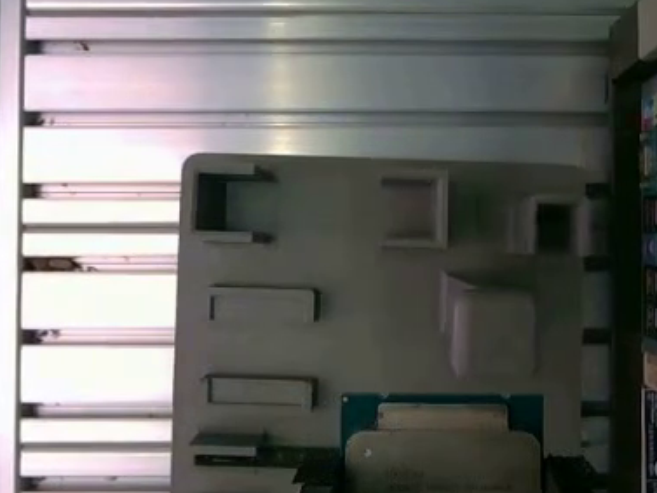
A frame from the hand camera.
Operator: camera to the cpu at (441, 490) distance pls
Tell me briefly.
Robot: 5.7 inches.
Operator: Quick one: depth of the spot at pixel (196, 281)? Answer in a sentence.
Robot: It's about 14.9 inches away.
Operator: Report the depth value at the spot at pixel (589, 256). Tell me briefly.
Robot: About 14.3 inches from the camera.
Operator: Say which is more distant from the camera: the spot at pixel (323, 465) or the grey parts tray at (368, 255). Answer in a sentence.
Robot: My answer is the grey parts tray at (368, 255).
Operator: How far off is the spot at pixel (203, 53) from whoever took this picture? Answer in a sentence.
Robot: Its depth is about 15.1 inches.
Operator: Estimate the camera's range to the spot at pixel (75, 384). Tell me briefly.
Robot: Maybe 15.5 inches.
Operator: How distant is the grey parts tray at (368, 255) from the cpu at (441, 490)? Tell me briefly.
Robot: Roughly 9.0 inches in a straight line.
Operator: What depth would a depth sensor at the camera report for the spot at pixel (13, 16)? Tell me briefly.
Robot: Depth: 15.4 inches.
